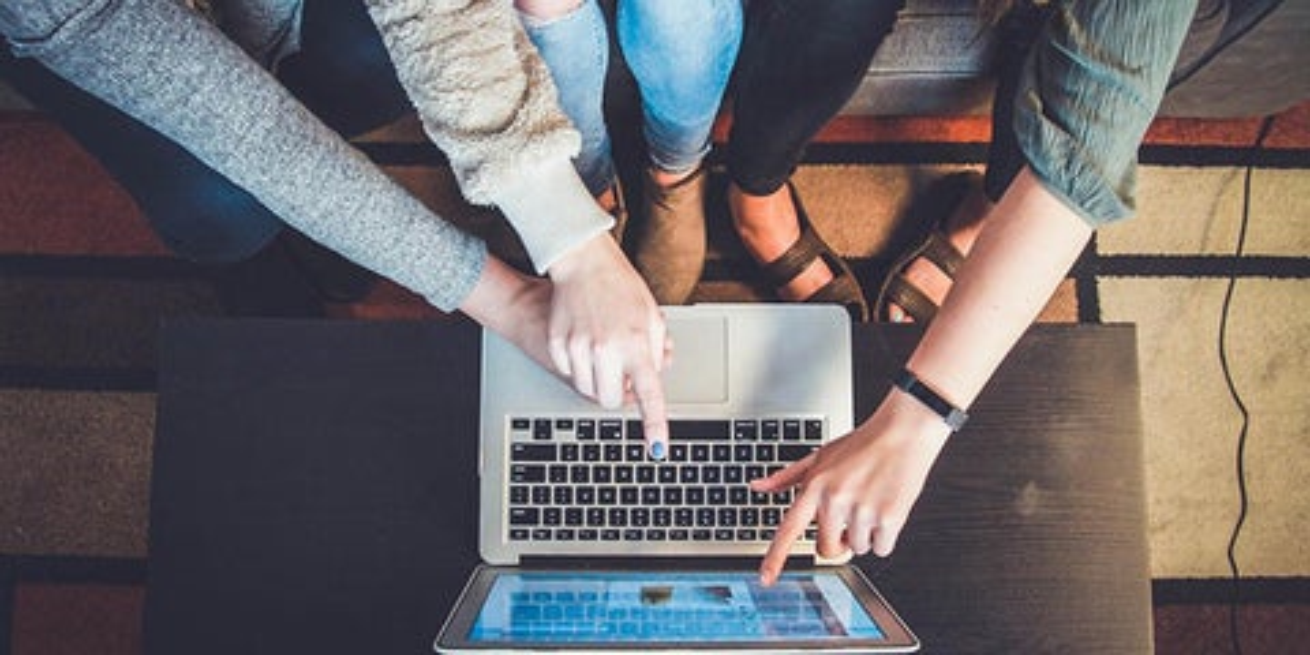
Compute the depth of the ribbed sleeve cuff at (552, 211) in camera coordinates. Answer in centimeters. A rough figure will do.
102 cm
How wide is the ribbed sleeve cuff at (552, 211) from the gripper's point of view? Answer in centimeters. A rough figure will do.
7 cm
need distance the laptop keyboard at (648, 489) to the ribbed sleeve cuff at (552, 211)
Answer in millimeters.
231 mm
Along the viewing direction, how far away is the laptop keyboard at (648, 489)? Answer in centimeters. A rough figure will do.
107 cm
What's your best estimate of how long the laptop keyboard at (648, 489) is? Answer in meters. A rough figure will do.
0.25 m
